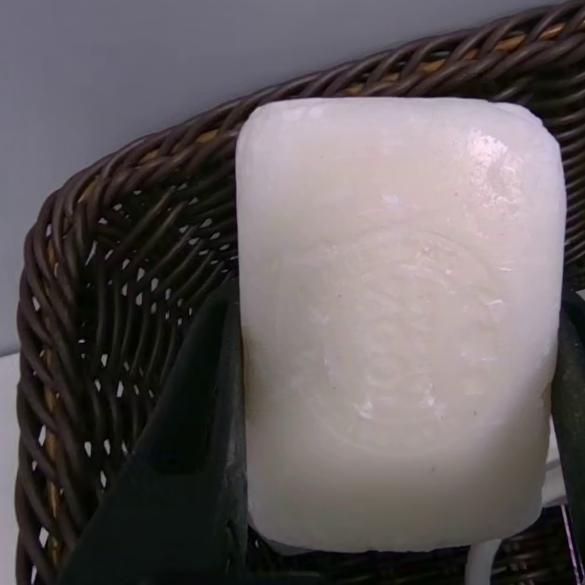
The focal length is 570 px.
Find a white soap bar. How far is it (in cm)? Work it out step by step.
Location: (403, 195)
Endpoints: (399, 99), (406, 550)
Size in the image = √((406 - 399)² + (550 - 99)²) = 451 px
Actual size ≈ 8.3 cm
Distance = focal length · actual size / size in the image = 570 · 8.3 / 451 = 10.5 cm
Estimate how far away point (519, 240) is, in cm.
10.0
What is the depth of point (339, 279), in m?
0.099
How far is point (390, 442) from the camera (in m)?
0.104
